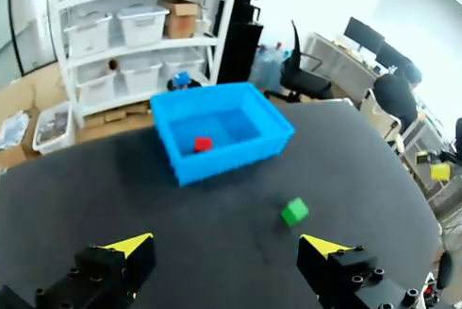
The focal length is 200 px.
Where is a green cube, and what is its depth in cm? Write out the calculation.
Position in the image: (296, 211)
Edge pixels: (283, 219), (305, 205)
Apparent size = √((305 − 283)² + (219 − 205)²) = 26 px
Real size ≈ 4.3 cm
Depth = focal length × real size ÷ apparent size = 200 × 4.3 ÷ 26 = 33.1 cm
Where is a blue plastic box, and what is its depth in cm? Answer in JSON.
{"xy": [233, 114], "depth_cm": 45.7}
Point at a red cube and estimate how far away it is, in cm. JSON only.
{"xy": [202, 143], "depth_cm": 34.6}
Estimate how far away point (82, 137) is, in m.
1.198
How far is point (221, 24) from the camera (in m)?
1.157
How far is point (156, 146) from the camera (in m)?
0.362
